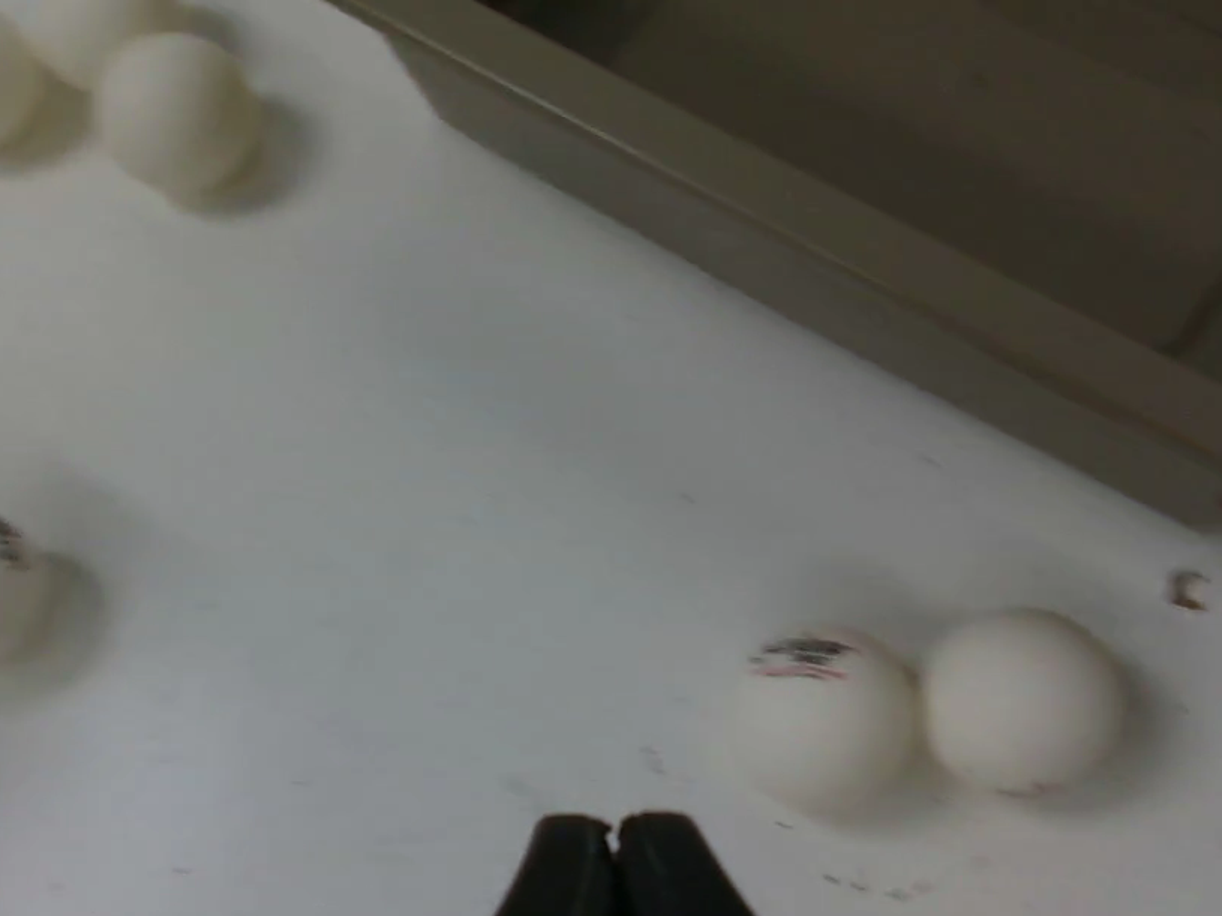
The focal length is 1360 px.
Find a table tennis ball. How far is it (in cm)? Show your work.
Position in the image: (1026, 699)
Edges: (925, 702), (1125, 702)
Span in pixels = 1125 - 925 = 200 px
Actual span ≈ 4.0 cm
Depth = focal length * actual span / span in pixels = 1360 * 4.0 / 200 = 27.2 cm
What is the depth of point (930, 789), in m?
0.305
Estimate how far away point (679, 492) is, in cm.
33.2
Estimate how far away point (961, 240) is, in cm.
35.1
